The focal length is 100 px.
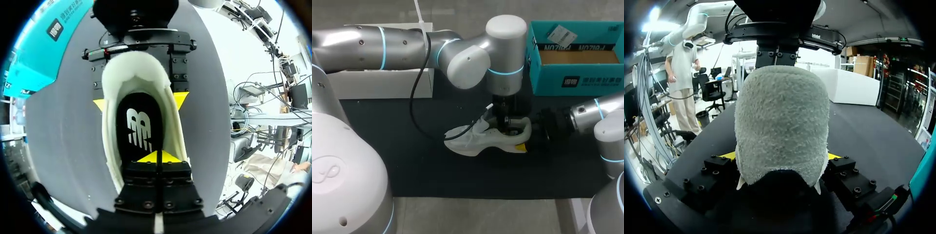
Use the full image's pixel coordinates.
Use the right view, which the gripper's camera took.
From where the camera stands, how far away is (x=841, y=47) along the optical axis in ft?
0.286

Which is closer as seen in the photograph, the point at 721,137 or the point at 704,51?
the point at 721,137

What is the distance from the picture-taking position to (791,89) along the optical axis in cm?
5.4

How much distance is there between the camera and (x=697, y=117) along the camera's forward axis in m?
1.281

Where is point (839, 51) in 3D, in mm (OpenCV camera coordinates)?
(71, -76, 93)

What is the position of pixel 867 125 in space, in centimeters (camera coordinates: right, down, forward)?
(25.0, 3.2, 21.7)

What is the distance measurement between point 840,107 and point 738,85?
7.045ft

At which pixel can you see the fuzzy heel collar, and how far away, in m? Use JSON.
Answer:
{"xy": [780, 122], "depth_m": 0.055}

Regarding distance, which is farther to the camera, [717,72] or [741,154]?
[717,72]

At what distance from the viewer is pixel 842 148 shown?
0.500 ft

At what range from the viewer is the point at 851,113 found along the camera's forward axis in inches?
11.52

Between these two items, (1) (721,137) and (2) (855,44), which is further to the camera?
(2) (855,44)

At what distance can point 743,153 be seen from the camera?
5.9cm

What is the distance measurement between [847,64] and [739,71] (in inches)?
166.02

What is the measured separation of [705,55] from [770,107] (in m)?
6.028

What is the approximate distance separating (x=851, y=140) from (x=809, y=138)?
0.570ft

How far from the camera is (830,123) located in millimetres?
236

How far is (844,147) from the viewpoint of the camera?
0.154 m
